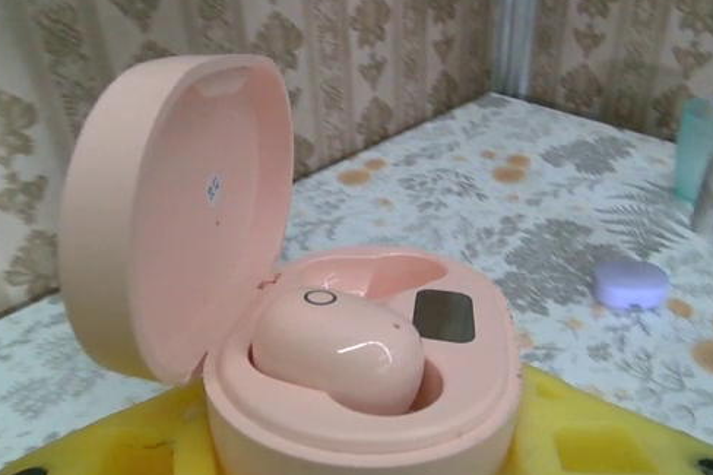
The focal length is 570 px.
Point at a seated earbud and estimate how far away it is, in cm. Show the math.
Pixel: (344, 345)
Edge pixels: (261, 314), (422, 378)
Size in the image = √((422 − 261)² + (378 − 314)²) = 173 px
Physical size ≈ 2.0 cm
Depth = focal length × physical size ÷ size in the image = 570 × 2.0 ÷ 173 = 6.6 cm
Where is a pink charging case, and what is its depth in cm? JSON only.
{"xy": [181, 176], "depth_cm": 7.7}
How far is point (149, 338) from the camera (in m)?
0.06
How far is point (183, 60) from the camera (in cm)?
6.7
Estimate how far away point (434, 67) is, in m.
0.81
